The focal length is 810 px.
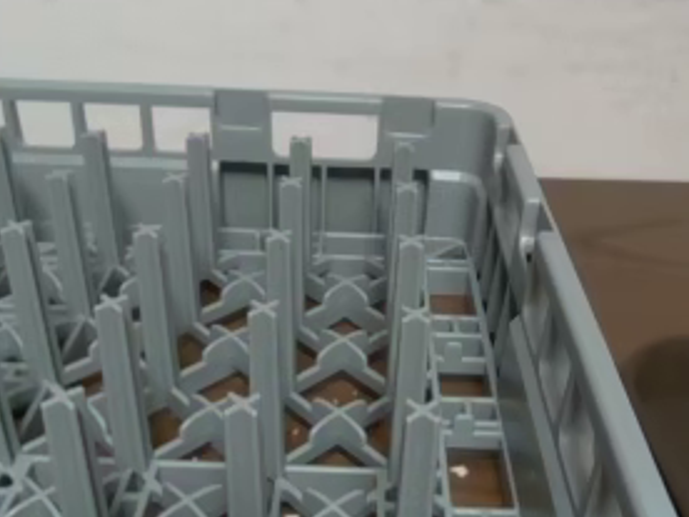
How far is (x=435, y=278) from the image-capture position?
465mm

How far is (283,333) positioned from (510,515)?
0.120 m

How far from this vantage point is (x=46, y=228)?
468mm

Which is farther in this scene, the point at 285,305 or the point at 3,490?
the point at 285,305

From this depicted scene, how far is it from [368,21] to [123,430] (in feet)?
1.191

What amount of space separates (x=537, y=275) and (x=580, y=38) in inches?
12.38

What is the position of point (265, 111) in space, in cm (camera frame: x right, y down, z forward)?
(-4.5, -8.4, 47.1)

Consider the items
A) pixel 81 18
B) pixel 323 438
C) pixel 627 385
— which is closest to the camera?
pixel 323 438

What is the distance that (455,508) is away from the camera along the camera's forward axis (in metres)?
0.305

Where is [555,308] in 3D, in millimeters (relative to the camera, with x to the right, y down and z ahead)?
(75, 18, 285)

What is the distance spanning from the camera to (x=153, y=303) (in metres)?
0.359

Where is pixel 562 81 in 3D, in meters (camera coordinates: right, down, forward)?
(0.160, -0.129, 0.593)

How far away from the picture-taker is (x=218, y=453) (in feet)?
1.126

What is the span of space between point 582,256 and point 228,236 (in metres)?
0.226

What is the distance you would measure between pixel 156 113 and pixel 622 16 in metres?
0.334

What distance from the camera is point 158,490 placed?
31.0cm

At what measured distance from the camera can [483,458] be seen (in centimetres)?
34.9

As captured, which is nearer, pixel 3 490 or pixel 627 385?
pixel 3 490

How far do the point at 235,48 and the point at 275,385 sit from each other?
34.9 centimetres

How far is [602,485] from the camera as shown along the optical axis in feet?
0.742

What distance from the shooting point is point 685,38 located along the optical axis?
22.78 inches

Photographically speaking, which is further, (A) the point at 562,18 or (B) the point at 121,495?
(A) the point at 562,18

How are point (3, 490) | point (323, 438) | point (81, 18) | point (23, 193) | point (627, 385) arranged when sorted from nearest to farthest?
point (3, 490), point (323, 438), point (627, 385), point (23, 193), point (81, 18)
